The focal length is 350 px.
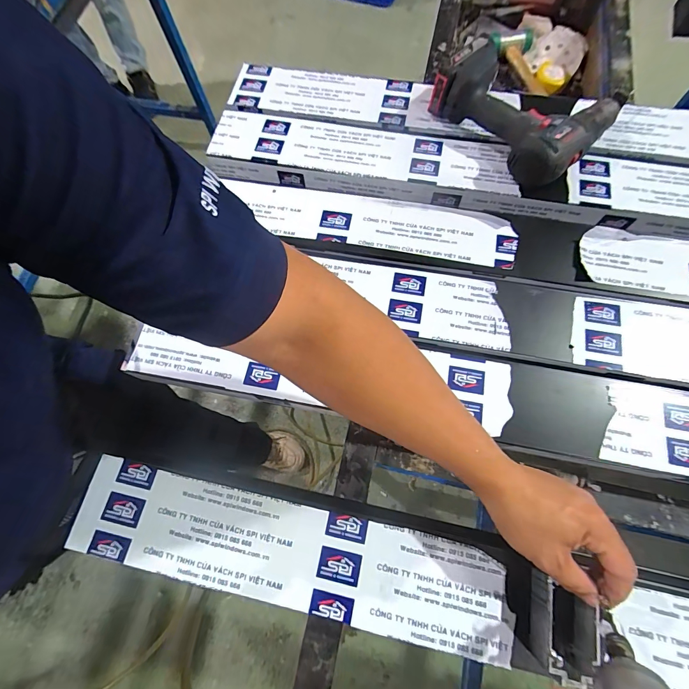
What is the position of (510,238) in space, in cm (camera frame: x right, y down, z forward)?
(23.3, -14.8, 49.7)

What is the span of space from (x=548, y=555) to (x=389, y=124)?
2.057 ft

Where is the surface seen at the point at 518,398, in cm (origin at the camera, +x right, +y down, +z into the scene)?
(20.9, 6.5, 42.5)

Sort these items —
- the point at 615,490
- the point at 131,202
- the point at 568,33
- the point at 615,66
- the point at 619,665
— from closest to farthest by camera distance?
the point at 131,202, the point at 619,665, the point at 615,490, the point at 615,66, the point at 568,33

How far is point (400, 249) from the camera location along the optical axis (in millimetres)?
501

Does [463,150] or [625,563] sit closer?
[625,563]

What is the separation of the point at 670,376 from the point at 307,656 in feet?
1.748

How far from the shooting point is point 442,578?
14.36 inches

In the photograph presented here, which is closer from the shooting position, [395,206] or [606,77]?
[395,206]

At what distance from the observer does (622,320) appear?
45.4 cm

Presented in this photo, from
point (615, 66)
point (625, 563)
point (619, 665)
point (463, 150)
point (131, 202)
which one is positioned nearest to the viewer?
point (131, 202)

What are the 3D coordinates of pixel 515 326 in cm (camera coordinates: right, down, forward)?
(21.8, -2.3, 45.3)

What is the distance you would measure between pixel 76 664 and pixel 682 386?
1.687 meters

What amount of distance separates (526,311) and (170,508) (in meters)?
0.490

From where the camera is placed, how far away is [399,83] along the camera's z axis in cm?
62.2

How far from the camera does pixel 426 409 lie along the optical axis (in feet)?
0.961

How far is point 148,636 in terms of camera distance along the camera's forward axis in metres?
1.116

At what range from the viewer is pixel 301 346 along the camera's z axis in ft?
0.882

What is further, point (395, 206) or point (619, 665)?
point (395, 206)

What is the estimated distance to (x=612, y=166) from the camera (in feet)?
1.764

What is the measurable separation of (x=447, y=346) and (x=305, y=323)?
0.253 m

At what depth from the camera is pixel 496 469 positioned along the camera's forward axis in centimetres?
30.7

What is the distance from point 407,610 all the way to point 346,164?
0.588 metres
